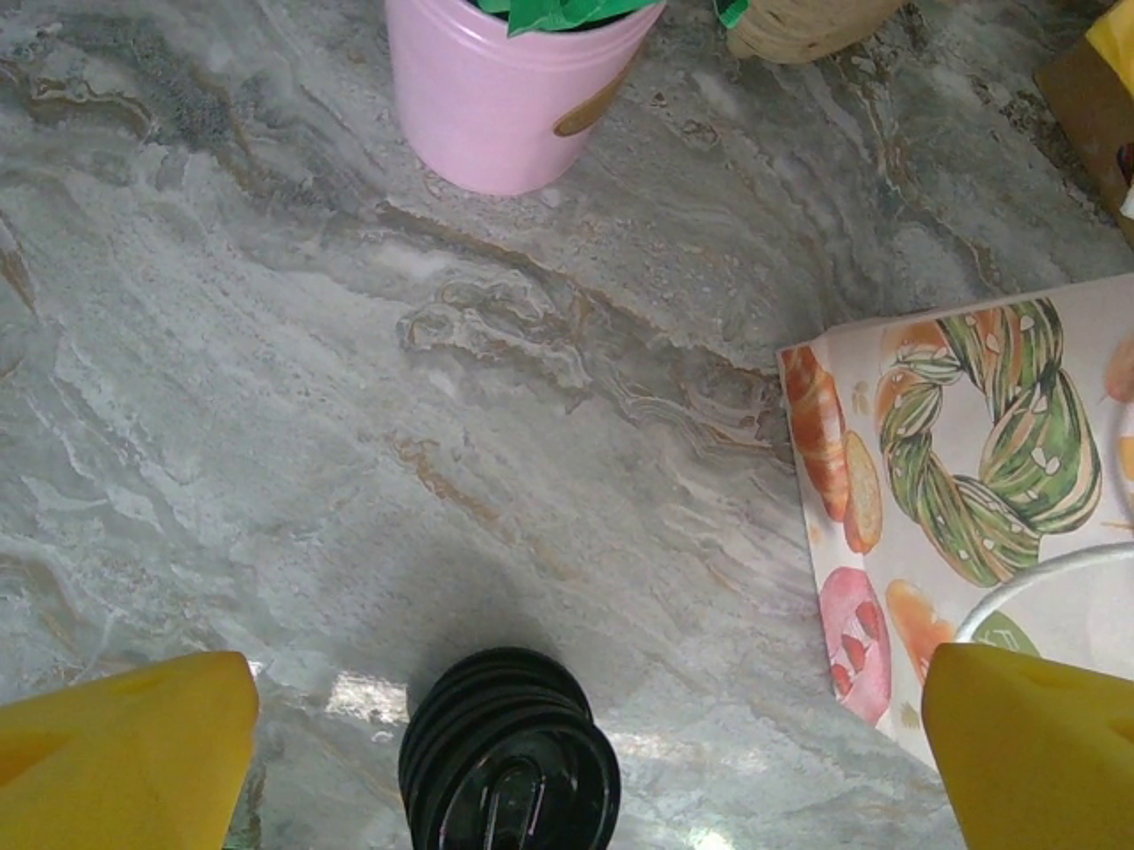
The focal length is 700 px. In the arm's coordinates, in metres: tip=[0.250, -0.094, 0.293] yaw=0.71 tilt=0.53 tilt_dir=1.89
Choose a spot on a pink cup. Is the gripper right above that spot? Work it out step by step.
Pink cup: at (505, 89)
Where the gripper would land: (470, 513)
Offset right in the picture ≈ 0.005 m
Offset up in the picture ≈ 0.165 m
Picture right, in the arm's axes = (cos(yaw), sin(yaw)) = (cos(0.71), sin(0.71)) = (0.758, 0.652)
Picture up, in the arm's axes = (-sin(yaw), cos(yaw)) = (-0.652, 0.758)
Move = offset right × picture right + offset up × picture up = 0.005 × (0.758, 0.652) + 0.165 × (-0.652, 0.758) = (-0.104, 0.128) m
Target = tip + move = (0.250, -0.094) + (-0.104, 0.128) = (0.146, 0.034) m
Length of the move = √((-0.104)² + 0.128²) = 0.165 m
Lined up (within 0.02 m)? 0.165 ≥ 0.02, so no
